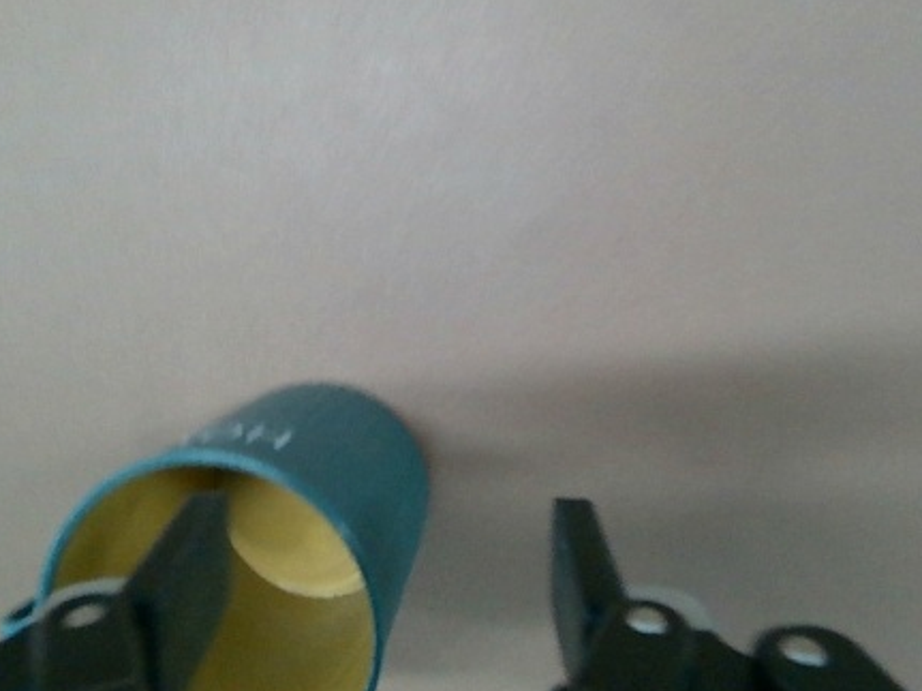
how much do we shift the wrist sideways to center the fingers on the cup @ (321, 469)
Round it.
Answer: left 2 centimeters
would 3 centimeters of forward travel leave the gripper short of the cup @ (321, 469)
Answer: yes
